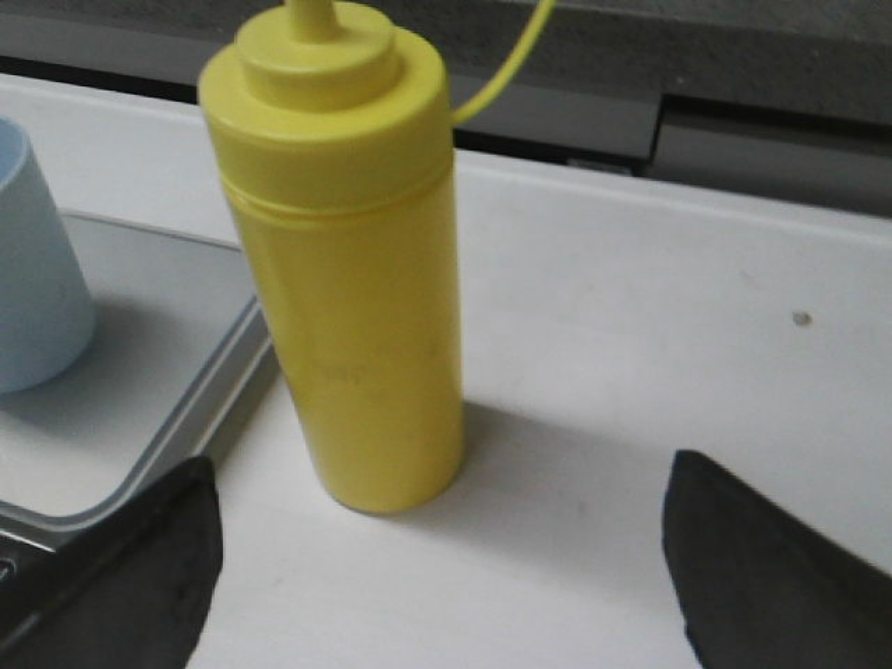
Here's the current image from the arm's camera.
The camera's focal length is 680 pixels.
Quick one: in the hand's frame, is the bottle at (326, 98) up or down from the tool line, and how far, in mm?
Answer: Up 63 mm.
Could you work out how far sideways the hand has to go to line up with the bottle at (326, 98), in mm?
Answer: Left 29 mm.
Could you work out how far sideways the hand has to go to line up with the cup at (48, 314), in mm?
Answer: Left 145 mm.
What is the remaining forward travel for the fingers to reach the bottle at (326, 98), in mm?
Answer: 60 mm.
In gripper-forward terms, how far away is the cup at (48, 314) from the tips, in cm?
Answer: 13 cm.
